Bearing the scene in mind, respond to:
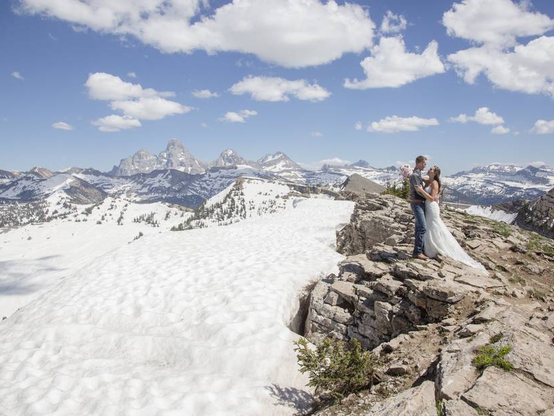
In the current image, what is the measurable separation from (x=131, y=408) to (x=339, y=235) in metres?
18.7

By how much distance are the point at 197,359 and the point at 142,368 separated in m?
1.68

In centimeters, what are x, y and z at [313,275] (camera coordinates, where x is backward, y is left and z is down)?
(-1601, -194, 357)

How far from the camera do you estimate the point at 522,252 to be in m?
13.6

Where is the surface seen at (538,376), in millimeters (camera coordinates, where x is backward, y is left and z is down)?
(-5210, -4675, 3024)

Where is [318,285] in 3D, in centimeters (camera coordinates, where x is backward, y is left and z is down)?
(-1268, -176, 328)

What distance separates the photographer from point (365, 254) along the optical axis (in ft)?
45.4

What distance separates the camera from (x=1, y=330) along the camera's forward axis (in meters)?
14.2

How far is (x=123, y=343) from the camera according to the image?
37.7ft

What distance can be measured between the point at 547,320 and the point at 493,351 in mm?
2540

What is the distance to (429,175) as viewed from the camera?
11.5 meters

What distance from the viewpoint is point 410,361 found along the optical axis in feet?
22.8

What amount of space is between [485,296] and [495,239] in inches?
329

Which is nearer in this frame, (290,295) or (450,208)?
(290,295)

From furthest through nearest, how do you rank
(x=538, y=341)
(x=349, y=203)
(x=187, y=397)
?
(x=349, y=203), (x=187, y=397), (x=538, y=341)

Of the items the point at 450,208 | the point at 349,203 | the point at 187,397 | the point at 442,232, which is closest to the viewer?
the point at 187,397

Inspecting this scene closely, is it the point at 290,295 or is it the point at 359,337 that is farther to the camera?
the point at 290,295

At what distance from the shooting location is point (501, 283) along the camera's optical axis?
31.5 ft

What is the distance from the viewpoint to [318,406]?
25.6 feet

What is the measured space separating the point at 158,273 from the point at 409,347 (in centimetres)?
1330

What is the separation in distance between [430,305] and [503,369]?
10.6 ft

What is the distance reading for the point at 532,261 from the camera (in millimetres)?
12977

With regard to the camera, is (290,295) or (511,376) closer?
(511,376)
